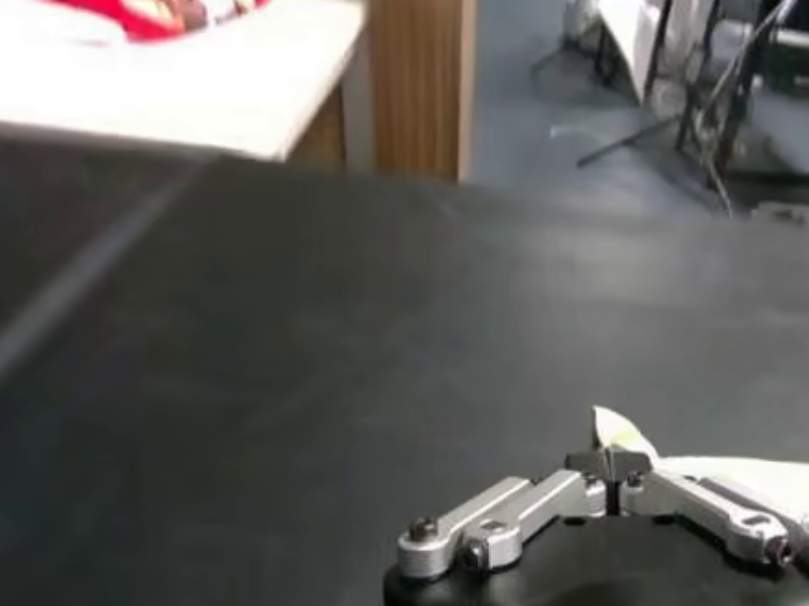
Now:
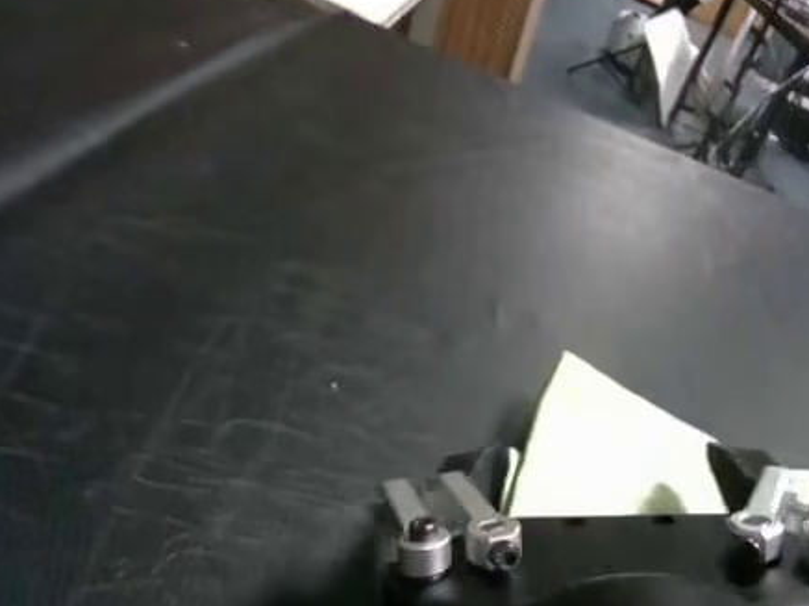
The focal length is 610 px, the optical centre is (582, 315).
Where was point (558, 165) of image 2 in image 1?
[518, 292]
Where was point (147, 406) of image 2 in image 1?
out of view
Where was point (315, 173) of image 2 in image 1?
[181, 453]
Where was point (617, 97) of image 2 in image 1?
[587, 83]
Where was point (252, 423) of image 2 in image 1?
out of view
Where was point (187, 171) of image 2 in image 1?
out of view
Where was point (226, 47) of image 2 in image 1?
[59, 271]
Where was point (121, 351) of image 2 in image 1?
out of view
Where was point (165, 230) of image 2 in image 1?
out of view
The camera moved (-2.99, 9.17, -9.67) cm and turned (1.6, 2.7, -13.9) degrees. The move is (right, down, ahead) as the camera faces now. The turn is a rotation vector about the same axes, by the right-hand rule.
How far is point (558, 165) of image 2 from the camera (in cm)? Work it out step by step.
In image 1: (518, 292)
Lens distortion: small
Corrected for the turn = (518, 292) rotated by (-1.6, -2.7, 13.9) degrees = (495, 291)
Shift in y = 291 - 165 = 126 px
Pixels from centre = 291 - 315 = -24 px
Depth = (focal length * move down - pixels from centre * move ahead) / shift = (610 * 9.17 - (-24) * (-9.67)) / 126 = (5593.7 - 232.08) / 126 = 5361.62 / 126 = 42.6 cm
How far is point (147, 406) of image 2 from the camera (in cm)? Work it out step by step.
In image 1: out of view, so can't triangulate
Depth by eye ≈ 18.6 cm
